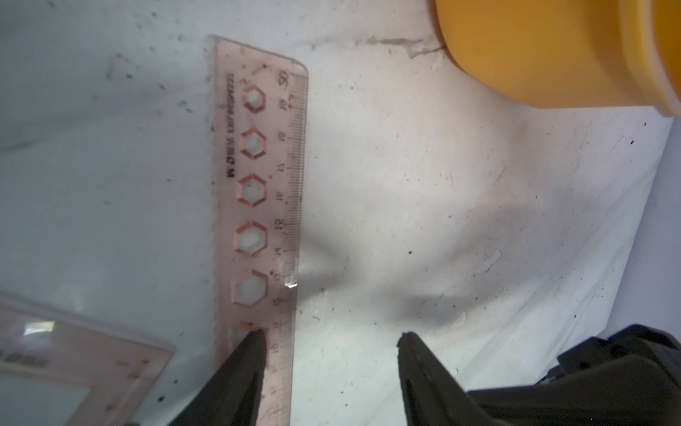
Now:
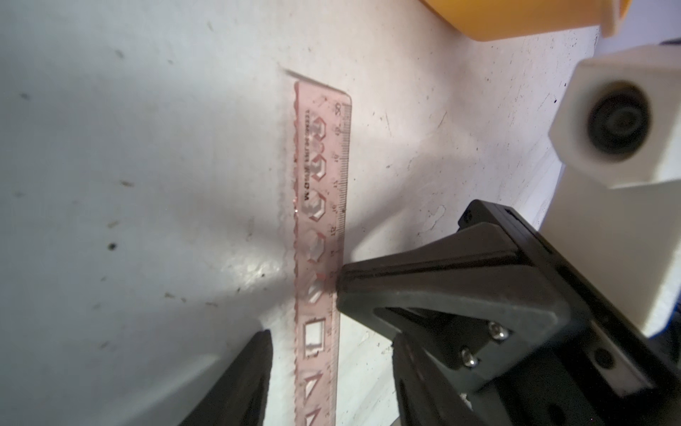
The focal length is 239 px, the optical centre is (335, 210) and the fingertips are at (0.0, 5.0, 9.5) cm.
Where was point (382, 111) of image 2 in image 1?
[447, 172]
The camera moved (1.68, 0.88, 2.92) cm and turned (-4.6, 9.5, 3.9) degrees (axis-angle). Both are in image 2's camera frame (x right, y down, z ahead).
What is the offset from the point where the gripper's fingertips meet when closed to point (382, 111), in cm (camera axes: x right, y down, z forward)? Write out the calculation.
Match in image 1: (447, 172)
Lens distortion: small, but non-square pixels can throw off triangulation
Depth: about 11.3 cm
Right of the camera: about 2.2 cm
Down from the camera: about -4.4 cm
From the fingertips = (right, down, depth) - fingertips = (2.2, -4.4, 11.3) - (0.0, 5.0, 9.5) = (2.2, -9.4, 1.8) cm
If I closed now, would that point be between the fingertips? no
